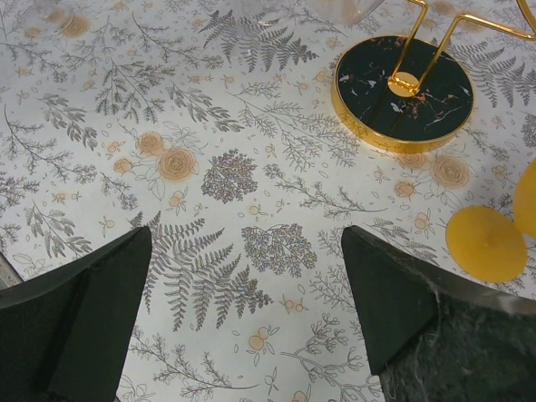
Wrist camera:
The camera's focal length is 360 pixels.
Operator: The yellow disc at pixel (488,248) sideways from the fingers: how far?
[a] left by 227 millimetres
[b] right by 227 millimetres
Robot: [b]
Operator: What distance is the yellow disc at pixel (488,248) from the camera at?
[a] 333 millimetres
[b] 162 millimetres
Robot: [a]
